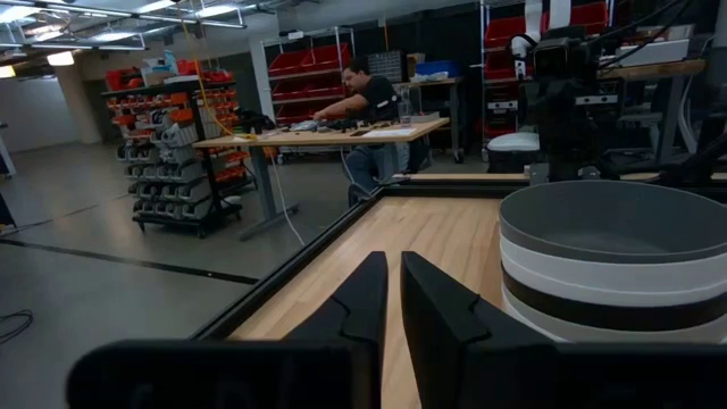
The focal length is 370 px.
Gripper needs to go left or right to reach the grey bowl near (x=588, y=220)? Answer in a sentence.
To reach the grey bowl near (x=588, y=220), the hand has to go right.
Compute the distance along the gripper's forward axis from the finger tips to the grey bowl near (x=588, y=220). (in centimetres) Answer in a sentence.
Looking down the gripper's axis, the fingertips are behind the grey bowl near (x=588, y=220) by 23.7 cm.
